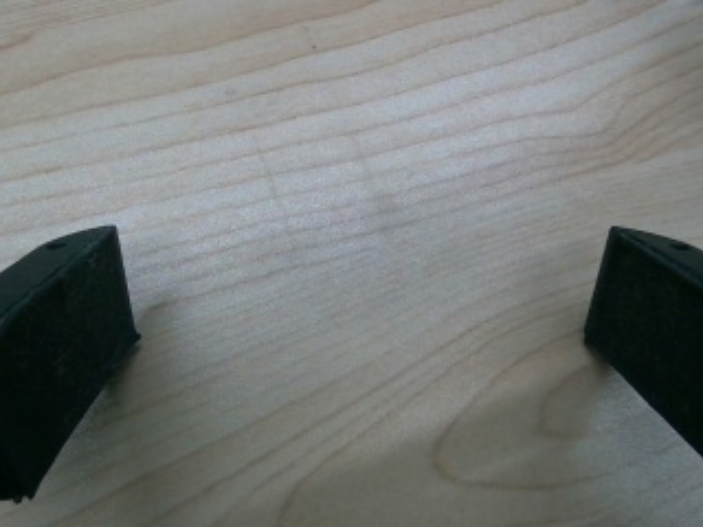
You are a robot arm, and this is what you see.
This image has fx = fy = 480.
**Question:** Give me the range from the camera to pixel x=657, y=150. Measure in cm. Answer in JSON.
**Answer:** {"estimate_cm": 14.2}

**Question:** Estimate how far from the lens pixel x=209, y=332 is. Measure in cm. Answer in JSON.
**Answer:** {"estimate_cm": 11.4}

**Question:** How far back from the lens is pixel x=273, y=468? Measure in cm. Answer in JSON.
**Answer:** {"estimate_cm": 10.6}

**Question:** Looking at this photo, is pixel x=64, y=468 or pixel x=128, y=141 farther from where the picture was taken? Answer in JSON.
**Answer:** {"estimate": "pixel x=128, y=141"}

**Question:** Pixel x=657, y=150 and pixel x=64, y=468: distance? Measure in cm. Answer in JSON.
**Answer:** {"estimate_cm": 17.0}

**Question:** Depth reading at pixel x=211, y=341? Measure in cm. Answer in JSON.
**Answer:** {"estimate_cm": 11.4}

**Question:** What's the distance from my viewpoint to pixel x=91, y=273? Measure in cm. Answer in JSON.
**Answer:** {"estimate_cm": 7.7}

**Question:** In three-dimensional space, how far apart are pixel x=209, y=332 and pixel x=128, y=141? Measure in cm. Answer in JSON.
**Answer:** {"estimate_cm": 5.8}

